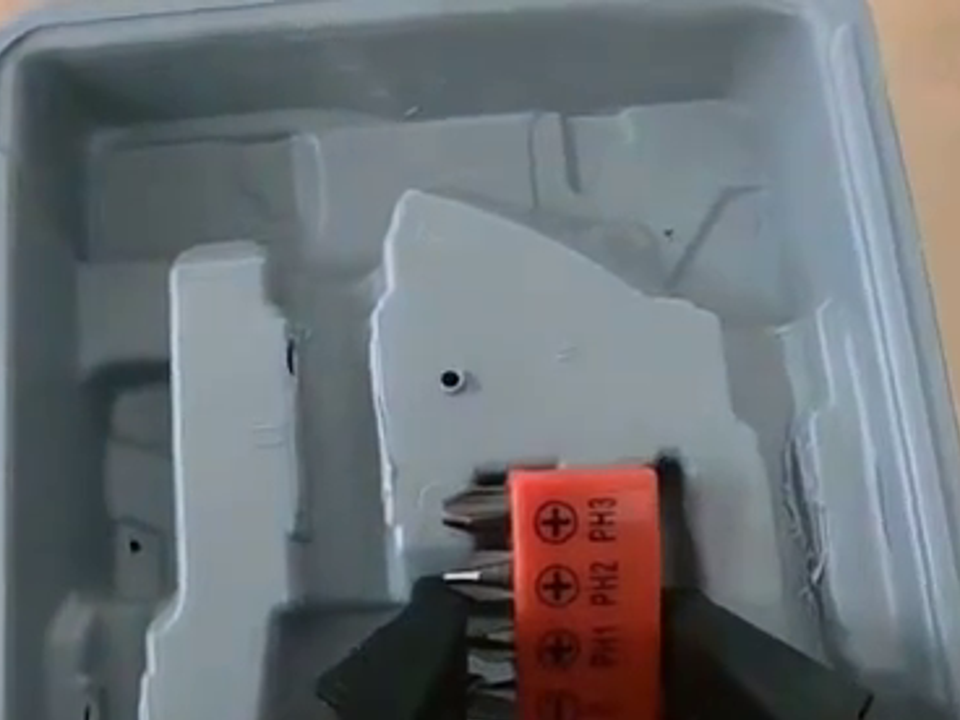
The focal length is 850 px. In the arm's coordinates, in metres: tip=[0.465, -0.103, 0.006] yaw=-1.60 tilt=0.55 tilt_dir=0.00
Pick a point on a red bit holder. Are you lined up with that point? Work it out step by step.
Red bit holder: at (580, 656)
Going straight down, the gripper lands at: (567, 625)
Error right in the image ≈ 0.000 m
Error up in the image ≈ -0.004 m
Image right, in the arm's axes = (cos(yaw), sin(yaw)) = (cos(-1.60), sin(-1.60)) = (-0.029, -1.000)
Image up, in the arm's axes = (-sin(yaw), cos(yaw)) = (1.000, -0.029)
Move = error right × image right + error up × image up = 0.000 × (-0.029, -1.000) + (-0.004) × (1.000, -0.029) = (-0.004, 0.000) m
Target = tip + move = (0.465, -0.103) + (-0.004, 0.000) = (0.461, -0.103) m
Length of the move = √((-0.004)² + 0.000²) = 0.004 m
Lined up (within 0.02 m)? 0.004 < 0.02, so yes
